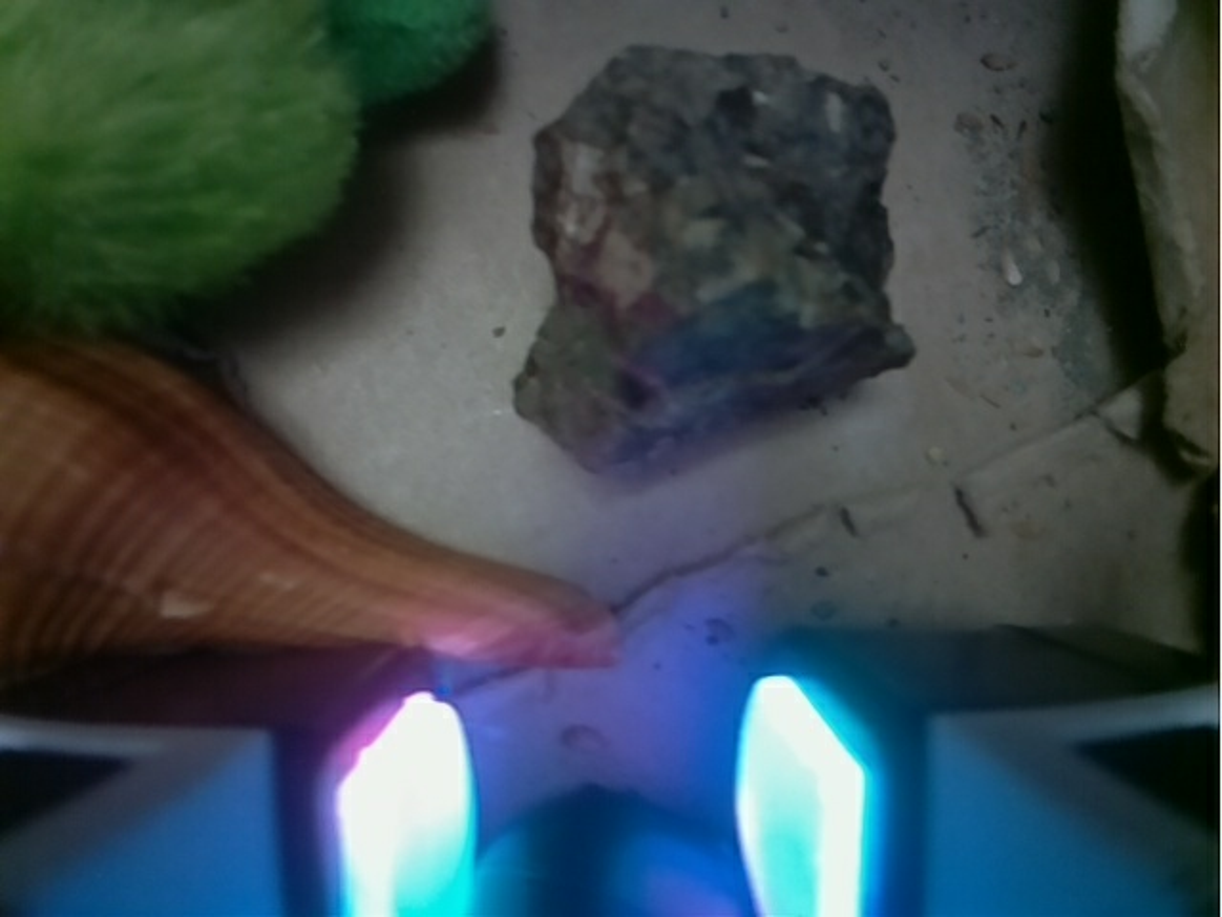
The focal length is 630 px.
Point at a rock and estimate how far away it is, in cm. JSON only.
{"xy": [715, 251], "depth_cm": 3.7}
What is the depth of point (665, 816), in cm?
6.7
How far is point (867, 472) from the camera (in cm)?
6.8
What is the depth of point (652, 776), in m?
0.067
